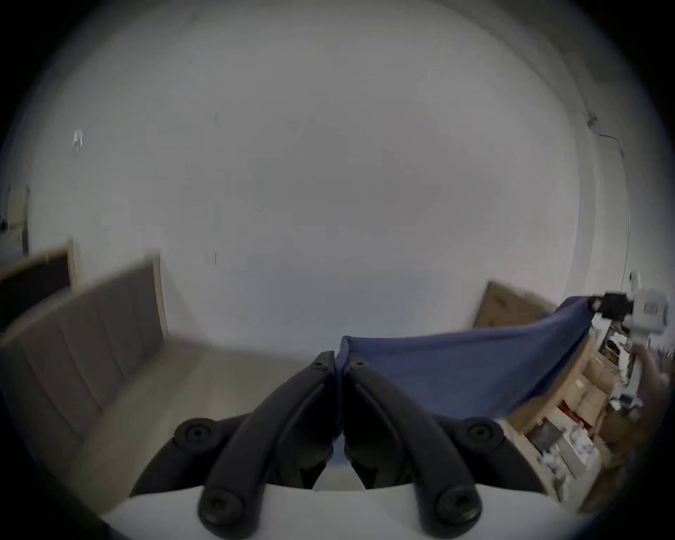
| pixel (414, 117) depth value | 60cm |
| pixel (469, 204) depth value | 73cm |
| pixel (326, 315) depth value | 78cm |
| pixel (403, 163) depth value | 65cm |
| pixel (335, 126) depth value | 59cm |
